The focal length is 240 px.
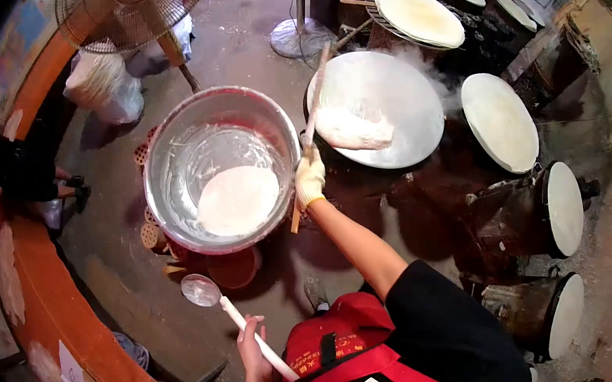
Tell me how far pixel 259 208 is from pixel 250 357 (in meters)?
0.50

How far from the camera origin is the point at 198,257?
99.9 centimetres

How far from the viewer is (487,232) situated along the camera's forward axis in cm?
87.6

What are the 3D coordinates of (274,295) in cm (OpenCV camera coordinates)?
(-18.2, 57.1, 122.8)

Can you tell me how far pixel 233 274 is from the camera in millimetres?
1015

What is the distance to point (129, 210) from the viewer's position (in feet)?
4.25

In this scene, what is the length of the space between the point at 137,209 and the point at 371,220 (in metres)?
1.47

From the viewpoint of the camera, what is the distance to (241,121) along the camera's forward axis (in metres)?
0.83

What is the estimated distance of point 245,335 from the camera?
1.232 ft

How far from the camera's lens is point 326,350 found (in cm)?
40.5

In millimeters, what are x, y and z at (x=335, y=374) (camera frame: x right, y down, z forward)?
(32, 233, 239)

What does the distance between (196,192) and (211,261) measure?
1.254 feet

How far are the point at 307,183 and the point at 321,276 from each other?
0.84 metres

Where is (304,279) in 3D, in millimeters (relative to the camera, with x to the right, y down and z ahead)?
(-11, 459, 1196)

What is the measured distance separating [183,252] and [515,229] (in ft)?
4.53

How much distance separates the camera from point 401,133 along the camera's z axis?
1.812ft

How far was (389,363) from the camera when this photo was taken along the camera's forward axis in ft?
0.71

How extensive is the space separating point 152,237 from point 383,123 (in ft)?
2.92

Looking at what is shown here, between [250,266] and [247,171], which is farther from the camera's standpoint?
[250,266]
